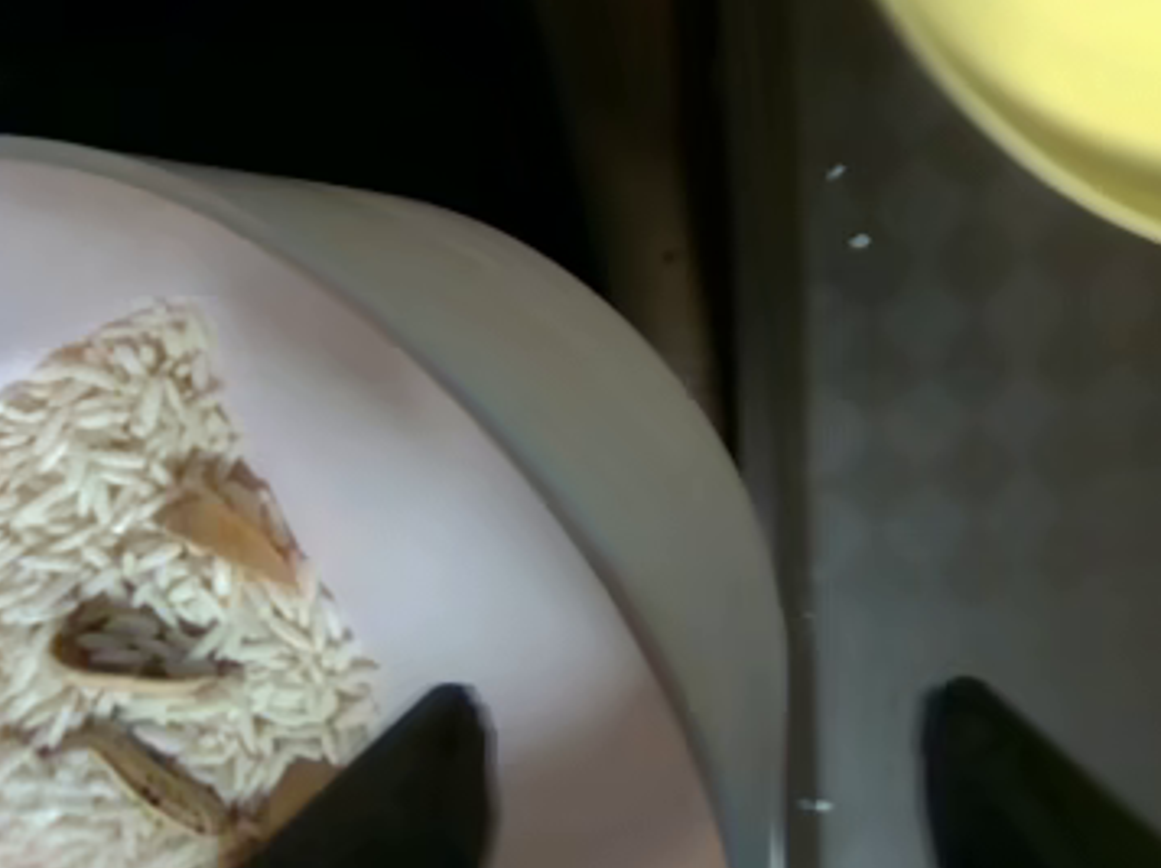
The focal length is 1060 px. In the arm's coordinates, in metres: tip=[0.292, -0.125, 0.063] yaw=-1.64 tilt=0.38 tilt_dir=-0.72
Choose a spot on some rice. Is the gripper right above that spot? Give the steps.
Rice: at (40, 557)
Spot straight below the gripper: (580, 509)
Offset right in the picture ≈ -0.066 m
Offset up in the picture ≈ 0.006 m (measured in the arm's xy plane; from this camera angle, the point appears below the landing spot)
Picture right, in the arm's axes = (cos(yaw), sin(yaw)) = (cos(-1.64), sin(-1.64)) = (-0.069, -0.998)
Picture up, in the arm's axes = (-sin(yaw), cos(yaw)) = (0.998, -0.069)
Move = offset right * picture right + offset up * picture up = -0.066 * (-0.069, -0.998) + 0.006 * (0.998, -0.069) = (0.011, 0.065) m
Target = tip + move = (0.292, -0.125) + (0.011, 0.065) = (0.303, -0.060) m
Length of the move = sqrt(0.011^2 + 0.065^2) = 0.066 m
Lined up (within 0.02 m)? 0.066 >= 0.02, so no
